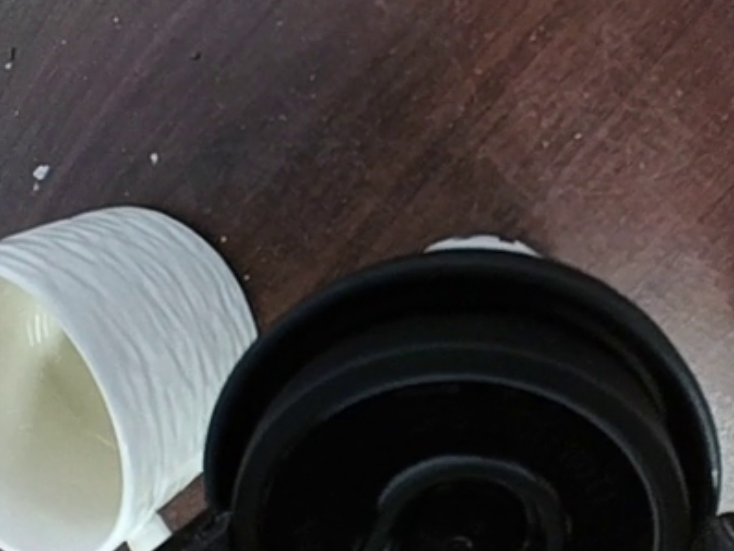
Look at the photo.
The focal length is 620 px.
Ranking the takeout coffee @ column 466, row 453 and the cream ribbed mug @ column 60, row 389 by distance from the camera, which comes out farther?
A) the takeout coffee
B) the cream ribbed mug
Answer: B
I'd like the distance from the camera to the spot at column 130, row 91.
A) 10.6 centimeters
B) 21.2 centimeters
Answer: B
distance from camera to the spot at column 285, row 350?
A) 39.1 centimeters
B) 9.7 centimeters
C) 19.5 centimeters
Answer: B
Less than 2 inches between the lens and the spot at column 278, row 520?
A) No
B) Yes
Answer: A
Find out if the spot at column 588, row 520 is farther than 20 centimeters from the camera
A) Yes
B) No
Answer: B
